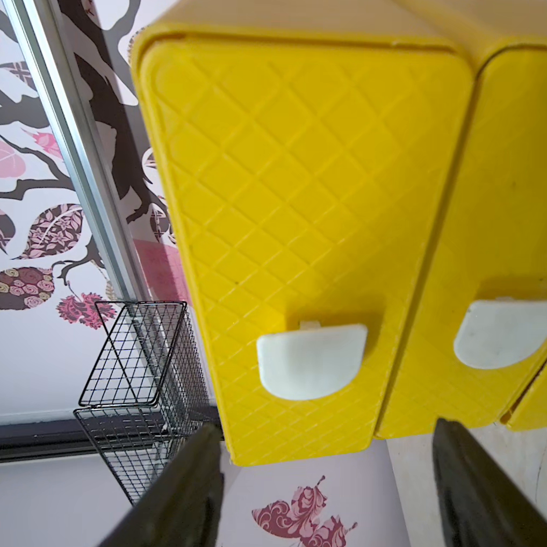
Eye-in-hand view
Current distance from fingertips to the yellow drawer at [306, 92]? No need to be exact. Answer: 8 cm
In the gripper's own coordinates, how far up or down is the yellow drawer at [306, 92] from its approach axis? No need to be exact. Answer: up: 8 cm
